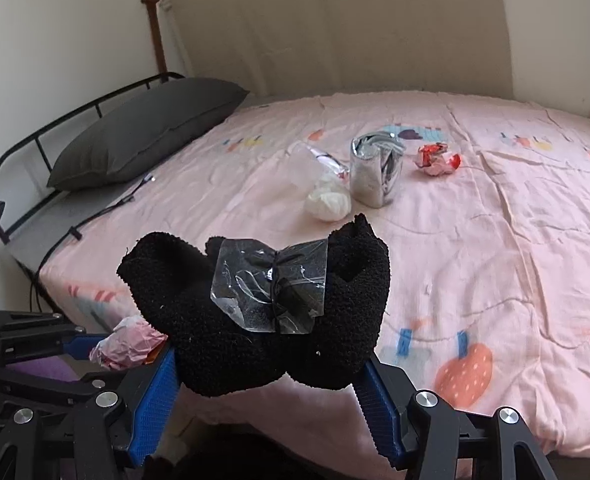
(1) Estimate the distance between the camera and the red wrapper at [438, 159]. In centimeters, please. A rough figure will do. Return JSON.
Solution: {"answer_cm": 36}
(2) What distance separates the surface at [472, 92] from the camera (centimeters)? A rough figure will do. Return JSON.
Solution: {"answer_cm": 77}
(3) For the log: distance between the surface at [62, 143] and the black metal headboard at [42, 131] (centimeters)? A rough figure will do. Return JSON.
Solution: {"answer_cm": 9}
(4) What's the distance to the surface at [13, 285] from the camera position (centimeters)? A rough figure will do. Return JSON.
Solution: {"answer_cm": 61}
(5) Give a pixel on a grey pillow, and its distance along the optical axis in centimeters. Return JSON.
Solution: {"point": [149, 129], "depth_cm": 62}
